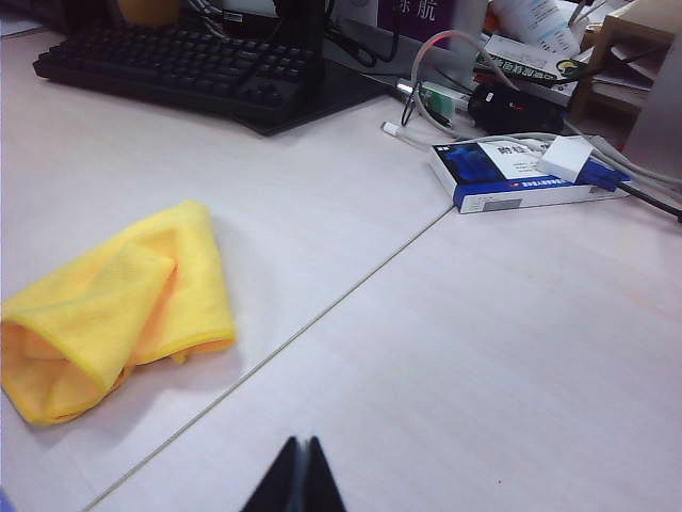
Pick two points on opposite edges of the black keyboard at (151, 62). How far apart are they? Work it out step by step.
Real span ≈ 35.0 cm
Edge pixels: (55, 46), (310, 89)
Apparent span = √((310 − 55)² + (89 − 46)²) = 259 px
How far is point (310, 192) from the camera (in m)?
0.491
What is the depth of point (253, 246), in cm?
42.4
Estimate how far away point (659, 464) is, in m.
0.293
